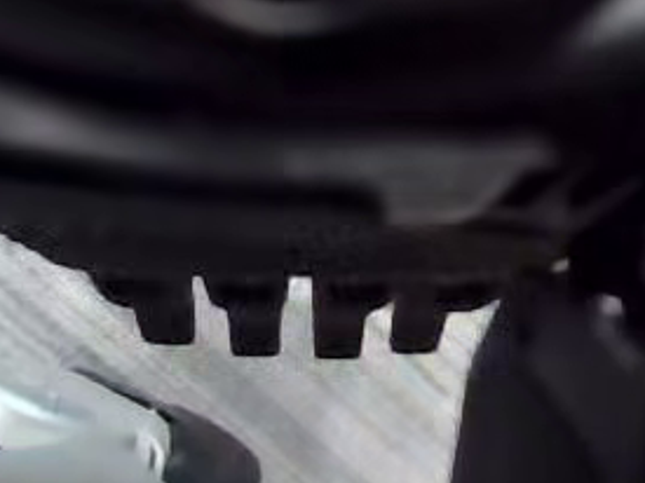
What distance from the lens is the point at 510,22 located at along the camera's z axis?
0.05 m

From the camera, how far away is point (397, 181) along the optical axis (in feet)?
0.19

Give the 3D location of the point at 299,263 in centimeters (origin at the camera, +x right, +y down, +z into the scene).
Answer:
(-0.3, 0.3, 7.8)

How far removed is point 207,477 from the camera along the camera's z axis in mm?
512

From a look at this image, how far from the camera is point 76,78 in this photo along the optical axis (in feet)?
0.17

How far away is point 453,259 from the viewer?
73 mm

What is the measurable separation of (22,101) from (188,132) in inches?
0.47

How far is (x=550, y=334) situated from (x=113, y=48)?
40 mm

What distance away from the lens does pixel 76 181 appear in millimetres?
59

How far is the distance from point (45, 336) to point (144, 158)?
0.51 metres

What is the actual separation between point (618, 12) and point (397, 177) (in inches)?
0.73

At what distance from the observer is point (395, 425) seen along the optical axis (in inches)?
24.00

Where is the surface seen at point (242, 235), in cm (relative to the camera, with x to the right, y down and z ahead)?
(-0.8, 0.0, 6.9)

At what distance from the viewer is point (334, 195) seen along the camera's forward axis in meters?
0.06

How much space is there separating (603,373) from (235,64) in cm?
3.5

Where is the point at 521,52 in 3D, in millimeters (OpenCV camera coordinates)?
(14, -13, 52)

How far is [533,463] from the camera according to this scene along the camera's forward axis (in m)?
0.05
